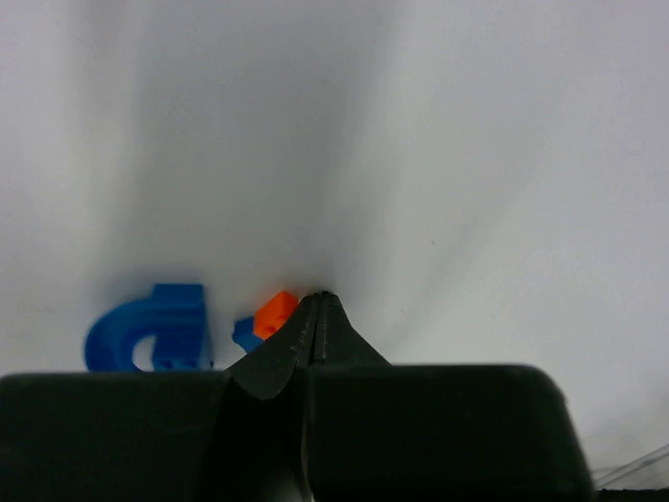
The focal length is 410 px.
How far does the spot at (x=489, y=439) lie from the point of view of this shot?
0.031 m
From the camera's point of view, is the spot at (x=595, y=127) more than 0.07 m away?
Yes
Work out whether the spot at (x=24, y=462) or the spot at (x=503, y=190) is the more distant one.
The spot at (x=503, y=190)
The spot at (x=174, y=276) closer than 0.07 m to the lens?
No
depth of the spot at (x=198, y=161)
0.107 m
